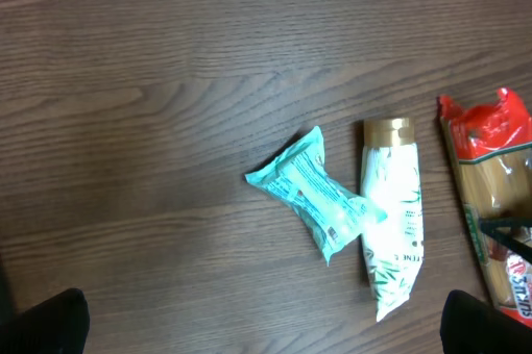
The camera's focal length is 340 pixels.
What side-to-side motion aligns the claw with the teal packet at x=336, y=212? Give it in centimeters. Approximately 7.4 centimeters to the right.
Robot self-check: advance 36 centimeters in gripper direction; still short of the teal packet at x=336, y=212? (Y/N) N
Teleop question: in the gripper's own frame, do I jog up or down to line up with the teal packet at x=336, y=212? It's down in the gripper's frame.
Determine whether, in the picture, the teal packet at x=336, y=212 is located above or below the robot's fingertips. The teal packet at x=336, y=212 appears above the robot's fingertips in the picture.
